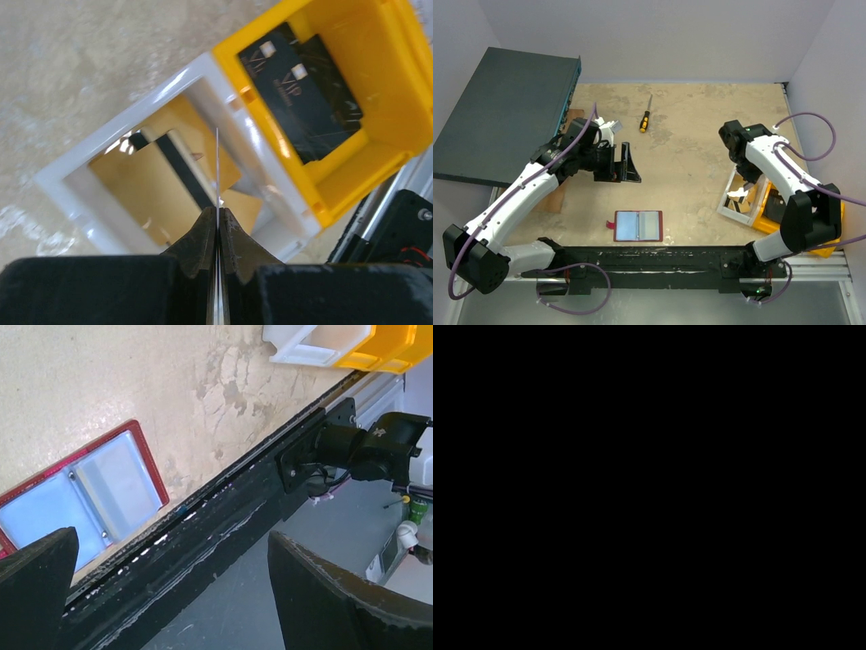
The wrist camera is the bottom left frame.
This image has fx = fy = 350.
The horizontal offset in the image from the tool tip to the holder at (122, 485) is 6 centimetres to the left.
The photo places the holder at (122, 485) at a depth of 34 centimetres.
